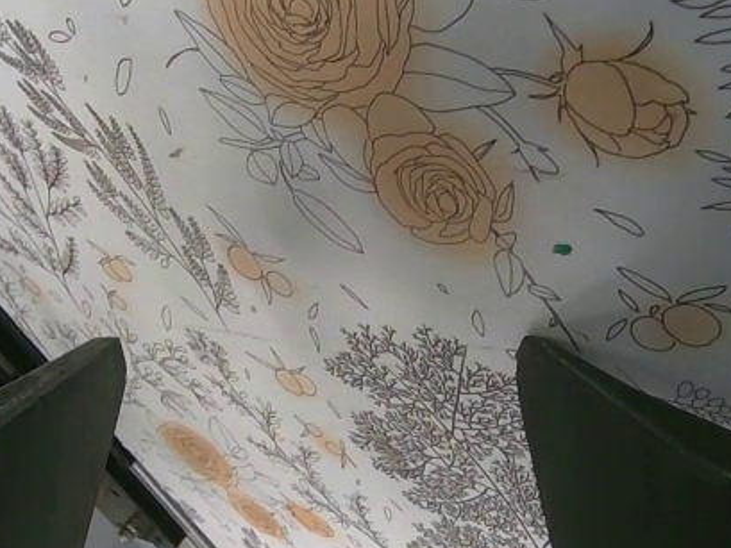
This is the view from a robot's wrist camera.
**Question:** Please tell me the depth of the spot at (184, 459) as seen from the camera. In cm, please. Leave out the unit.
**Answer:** 31.0

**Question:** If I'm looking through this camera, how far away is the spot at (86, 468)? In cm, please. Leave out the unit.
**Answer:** 12.4

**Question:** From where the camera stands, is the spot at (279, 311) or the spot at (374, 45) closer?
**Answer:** spot at (374, 45)

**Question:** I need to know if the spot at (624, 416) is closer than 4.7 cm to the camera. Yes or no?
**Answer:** No.

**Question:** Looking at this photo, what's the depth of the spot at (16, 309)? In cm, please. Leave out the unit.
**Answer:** 29.5

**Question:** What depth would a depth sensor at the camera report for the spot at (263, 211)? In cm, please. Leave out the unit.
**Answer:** 16.7

